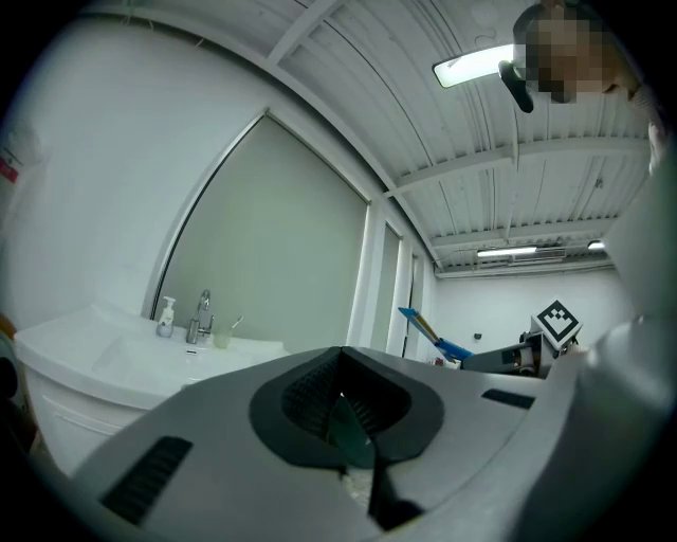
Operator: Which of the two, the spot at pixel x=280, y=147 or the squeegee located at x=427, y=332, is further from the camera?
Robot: The spot at pixel x=280, y=147.
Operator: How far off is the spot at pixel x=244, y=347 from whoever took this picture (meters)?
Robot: Approximately 0.725 m.
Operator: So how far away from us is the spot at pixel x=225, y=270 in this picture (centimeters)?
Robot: Approximately 82.8 cm.
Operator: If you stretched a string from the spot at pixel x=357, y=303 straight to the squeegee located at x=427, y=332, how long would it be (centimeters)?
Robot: Approximately 142.3 cm.
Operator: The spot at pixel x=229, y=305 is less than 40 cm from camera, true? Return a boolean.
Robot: False
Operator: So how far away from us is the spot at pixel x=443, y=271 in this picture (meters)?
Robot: Approximately 3.500 m.
